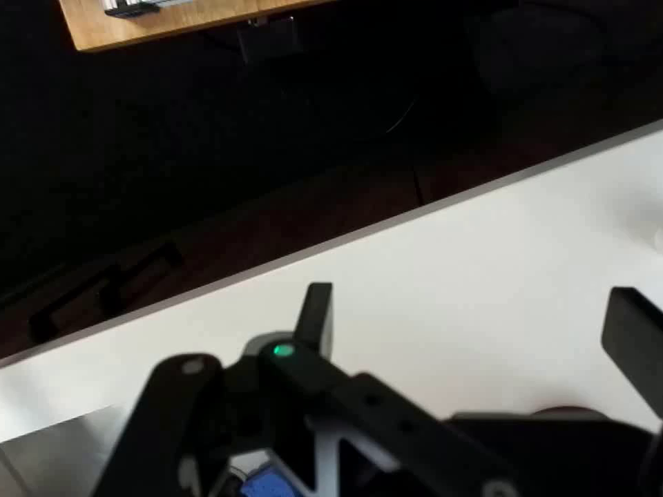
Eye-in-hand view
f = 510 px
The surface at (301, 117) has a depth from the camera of 1.42 m.
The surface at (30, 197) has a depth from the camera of 1.58 m.
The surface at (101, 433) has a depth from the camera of 0.81 m.
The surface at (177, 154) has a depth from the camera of 1.50 m.
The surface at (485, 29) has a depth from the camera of 1.29 m.
